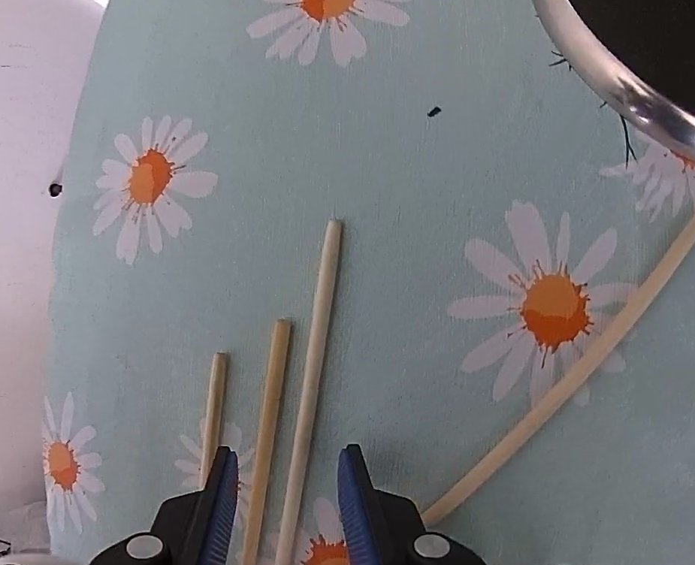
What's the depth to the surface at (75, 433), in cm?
16.7 centimeters.

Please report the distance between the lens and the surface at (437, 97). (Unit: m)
0.136 meters.

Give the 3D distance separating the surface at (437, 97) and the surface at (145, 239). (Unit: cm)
11.6 centimeters.

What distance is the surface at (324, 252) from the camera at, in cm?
14.1 centimeters.

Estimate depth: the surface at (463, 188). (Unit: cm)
13.0 centimeters.

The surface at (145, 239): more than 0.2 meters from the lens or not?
No.

